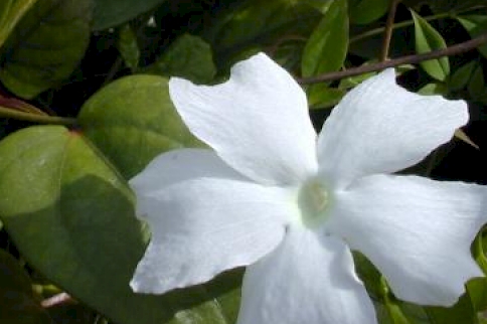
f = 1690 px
Input: What distance separates the flower petal at <203, 219> from the camera?
A: 6.3 centimeters B: 12.8 centimeters C: 26.0 centimeters
Output: C: 26.0 centimeters
Input: nearer the camera? the heart-shaped leaf at <100, 245> or point <231, 26>
A: point <231, 26> B: the heart-shaped leaf at <100, 245>
Output: B: the heart-shaped leaf at <100, 245>
Input: Depth ordering question: point <418, 189> in front of point <467, 73> relative to the camera?
A: No B: Yes
Output: B: Yes
Input: How far is point <258, 136> from me, looking through this camera?
A: 232.0 centimeters B: 55.2 centimeters C: 113.1 centimeters D: 26.9 centimeters
Output: D: 26.9 centimeters
Input: distance from point <467, 73> to the flower petal at <203, 219>?
A: 37.6 centimeters B: 73.8 centimeters C: 19.2 centimeters D: 9.8 centimeters
Output: D: 9.8 centimeters
Input: In three-dimensional space, how far apart are the heart-shaped leaf at <100, 245> and point <258, 136>?
A: 3.1 centimeters B: 6.7 centimeters
Output: A: 3.1 centimeters
